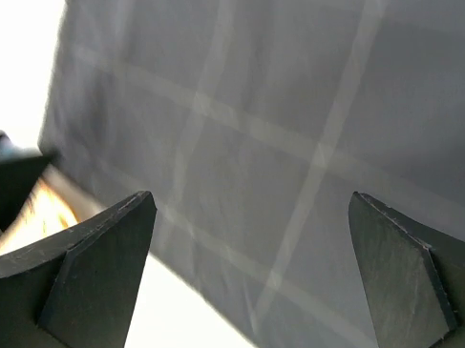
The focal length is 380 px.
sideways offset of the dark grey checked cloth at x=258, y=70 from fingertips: 0.4 cm to the right.
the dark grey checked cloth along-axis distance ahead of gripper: 10.5 cm.
